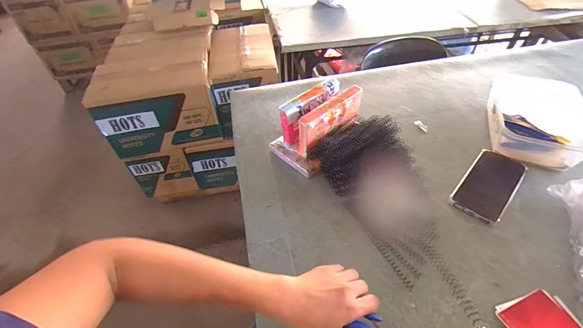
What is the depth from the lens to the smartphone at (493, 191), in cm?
54.1
